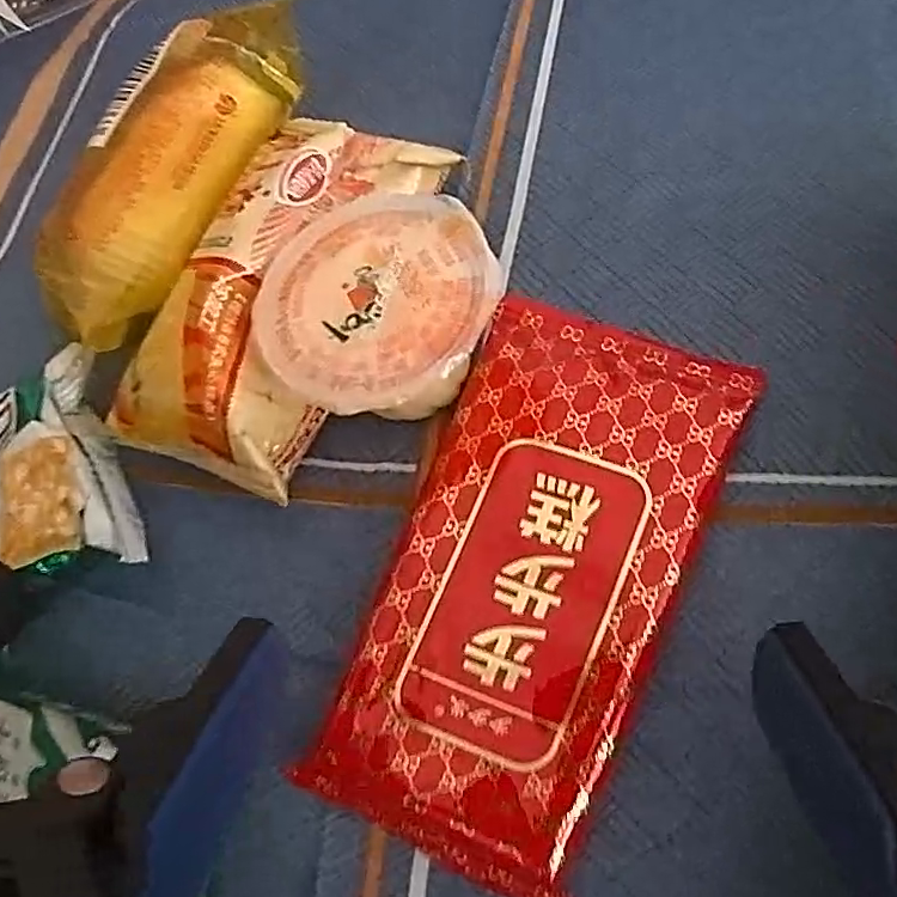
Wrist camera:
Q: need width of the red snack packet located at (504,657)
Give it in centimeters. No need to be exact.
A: 5 cm
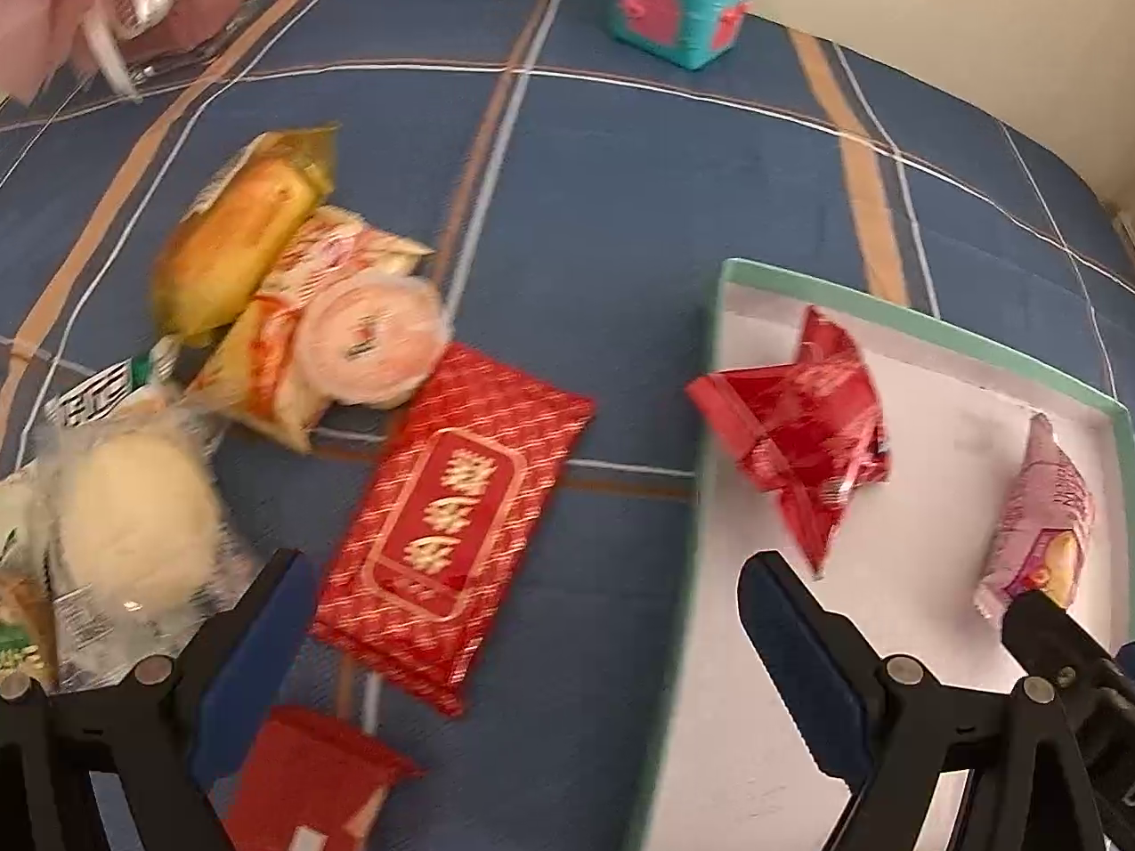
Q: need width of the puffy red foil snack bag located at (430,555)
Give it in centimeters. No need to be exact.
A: 5 cm
